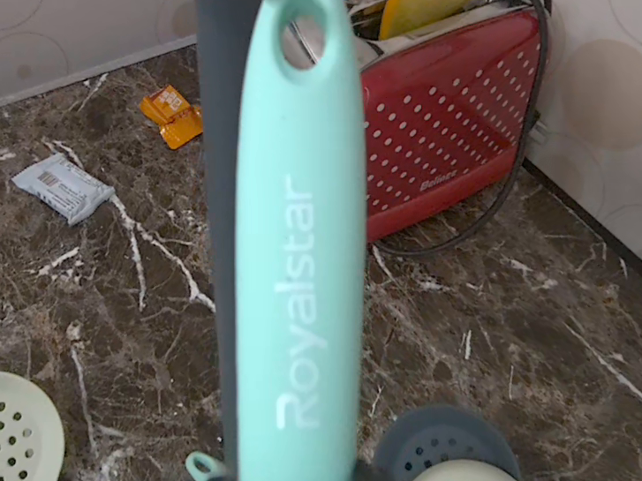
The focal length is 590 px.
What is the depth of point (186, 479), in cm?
42.3
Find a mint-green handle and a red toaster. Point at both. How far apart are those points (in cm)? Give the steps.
Mint-green handle: at (303, 109), depth ~ 9.1 cm
Red toaster: at (450, 76), depth ~ 46.5 cm
Offset across the image ~ 13.3 cm
Depth offset = 46.5 - 9.1 = 37.4 cm
Total distance = sqrt(offset across the image**2 + depth offset**2) = sqrt(13.3**2 + 37.4**2) = 39.7 cm
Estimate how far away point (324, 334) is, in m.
0.087
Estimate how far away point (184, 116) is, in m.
0.653
